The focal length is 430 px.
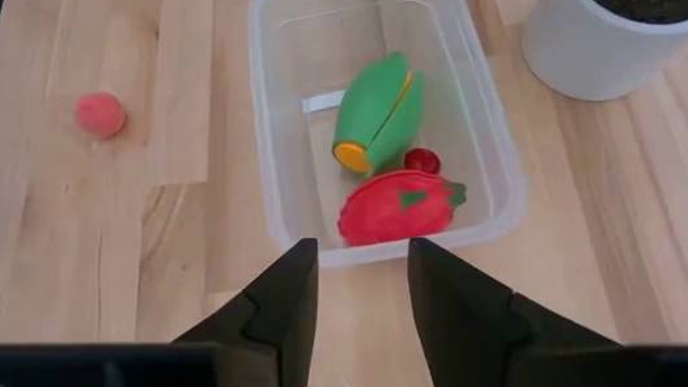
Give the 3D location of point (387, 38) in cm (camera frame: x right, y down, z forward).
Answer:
(3.0, -10.5, 28.7)

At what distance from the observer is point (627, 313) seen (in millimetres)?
261

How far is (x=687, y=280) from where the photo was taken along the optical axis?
0.27 m

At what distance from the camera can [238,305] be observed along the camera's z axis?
68mm

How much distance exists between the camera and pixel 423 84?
288 mm

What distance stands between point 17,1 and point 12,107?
111 mm

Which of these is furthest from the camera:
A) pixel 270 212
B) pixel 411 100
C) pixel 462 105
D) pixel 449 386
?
pixel 411 100

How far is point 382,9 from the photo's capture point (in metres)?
0.27

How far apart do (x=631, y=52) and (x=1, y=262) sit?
1.412 ft

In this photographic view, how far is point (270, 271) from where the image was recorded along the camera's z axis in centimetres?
8.3

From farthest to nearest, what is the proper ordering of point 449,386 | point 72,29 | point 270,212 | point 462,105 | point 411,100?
point 72,29 → point 411,100 → point 462,105 → point 270,212 → point 449,386

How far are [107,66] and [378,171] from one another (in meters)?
0.24

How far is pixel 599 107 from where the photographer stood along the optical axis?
30.5 cm

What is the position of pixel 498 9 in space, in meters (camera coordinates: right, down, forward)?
(0.123, -0.146, 0.336)

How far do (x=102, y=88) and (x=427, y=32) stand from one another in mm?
252

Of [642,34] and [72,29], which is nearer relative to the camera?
[642,34]

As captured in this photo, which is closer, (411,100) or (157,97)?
(411,100)

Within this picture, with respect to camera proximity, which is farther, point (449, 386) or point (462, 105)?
point (462, 105)

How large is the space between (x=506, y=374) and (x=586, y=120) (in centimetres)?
29.2

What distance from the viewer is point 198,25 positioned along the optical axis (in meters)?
0.34

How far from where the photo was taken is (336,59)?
0.996 feet

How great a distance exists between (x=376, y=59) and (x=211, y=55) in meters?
0.13

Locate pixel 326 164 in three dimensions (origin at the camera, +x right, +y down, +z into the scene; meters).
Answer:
(-0.013, -0.021, 0.297)
